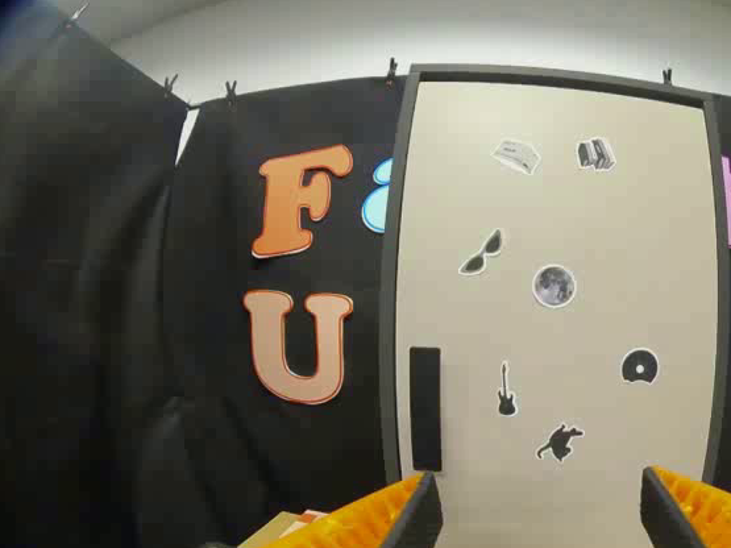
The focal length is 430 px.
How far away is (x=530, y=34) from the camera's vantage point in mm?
1198

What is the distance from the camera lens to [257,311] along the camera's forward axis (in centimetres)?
112.3

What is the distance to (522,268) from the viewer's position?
1.318 ft

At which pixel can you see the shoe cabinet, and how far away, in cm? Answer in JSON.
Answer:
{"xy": [555, 333], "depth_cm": 38.5}

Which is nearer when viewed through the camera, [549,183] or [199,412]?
[549,183]

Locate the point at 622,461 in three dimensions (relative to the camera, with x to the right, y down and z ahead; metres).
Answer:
(0.250, 0.229, 0.349)

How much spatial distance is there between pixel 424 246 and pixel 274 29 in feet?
5.140

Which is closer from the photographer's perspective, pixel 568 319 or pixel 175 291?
pixel 568 319

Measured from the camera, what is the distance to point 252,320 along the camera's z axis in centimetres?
112.5

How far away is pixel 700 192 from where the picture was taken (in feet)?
1.178

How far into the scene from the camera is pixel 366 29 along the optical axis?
4.371 feet

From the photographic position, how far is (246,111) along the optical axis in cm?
128.1

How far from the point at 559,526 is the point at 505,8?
5.563ft

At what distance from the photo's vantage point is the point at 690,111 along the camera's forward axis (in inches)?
14.62

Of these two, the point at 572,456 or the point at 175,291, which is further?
the point at 175,291

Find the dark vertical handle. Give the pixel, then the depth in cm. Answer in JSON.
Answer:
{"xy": [426, 409], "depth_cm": 39.2}

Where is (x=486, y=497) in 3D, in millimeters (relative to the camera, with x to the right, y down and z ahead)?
(106, 267, 382)

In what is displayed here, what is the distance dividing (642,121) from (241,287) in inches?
40.50

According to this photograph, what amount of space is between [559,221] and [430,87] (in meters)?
0.235
